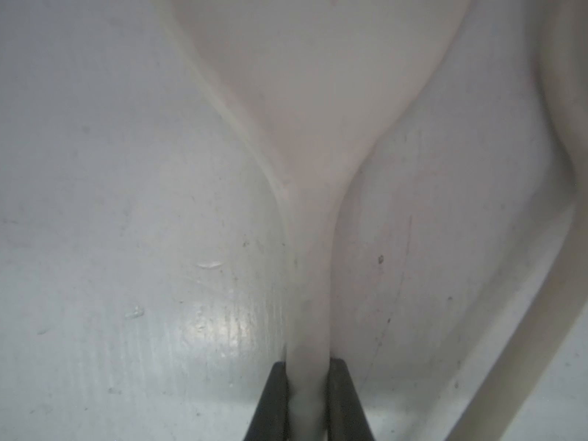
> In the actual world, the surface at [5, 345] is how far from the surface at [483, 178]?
approx. 192mm
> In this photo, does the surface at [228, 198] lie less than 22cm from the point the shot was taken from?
yes
